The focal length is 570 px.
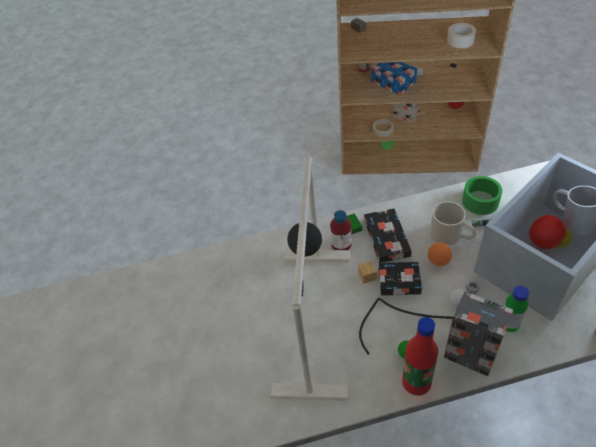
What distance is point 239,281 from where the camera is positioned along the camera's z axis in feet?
4.546

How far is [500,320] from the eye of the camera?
107.0 cm

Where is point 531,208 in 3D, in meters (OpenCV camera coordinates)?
(0.571, -0.036, 1.394)

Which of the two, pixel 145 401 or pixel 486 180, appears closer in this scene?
pixel 145 401

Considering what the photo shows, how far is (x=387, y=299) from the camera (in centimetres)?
132.0

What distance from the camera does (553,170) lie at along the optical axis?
4.434ft

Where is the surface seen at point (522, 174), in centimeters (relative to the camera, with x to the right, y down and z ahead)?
(60.6, -13.2, 154.0)

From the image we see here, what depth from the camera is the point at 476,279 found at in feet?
4.382

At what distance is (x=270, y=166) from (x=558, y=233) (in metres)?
1.693

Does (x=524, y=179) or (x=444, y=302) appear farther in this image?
(x=524, y=179)

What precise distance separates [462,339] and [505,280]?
23.2 cm

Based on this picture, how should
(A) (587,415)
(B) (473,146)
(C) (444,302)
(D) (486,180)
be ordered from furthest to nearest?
(B) (473,146)
(A) (587,415)
(D) (486,180)
(C) (444,302)

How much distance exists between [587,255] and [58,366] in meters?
1.154

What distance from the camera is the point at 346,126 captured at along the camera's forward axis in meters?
2.620

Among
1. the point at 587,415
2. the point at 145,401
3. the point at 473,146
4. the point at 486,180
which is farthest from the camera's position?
the point at 473,146

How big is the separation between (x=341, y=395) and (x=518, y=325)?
1.344 ft

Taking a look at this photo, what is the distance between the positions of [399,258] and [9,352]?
36.90 inches

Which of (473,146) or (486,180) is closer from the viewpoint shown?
(486,180)

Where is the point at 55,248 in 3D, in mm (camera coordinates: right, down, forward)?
(-1089, 112, 2562)

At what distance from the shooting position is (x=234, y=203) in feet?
8.710

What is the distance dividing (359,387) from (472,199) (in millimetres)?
566

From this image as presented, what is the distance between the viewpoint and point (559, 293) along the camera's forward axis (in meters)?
1.180

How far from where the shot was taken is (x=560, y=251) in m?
1.363
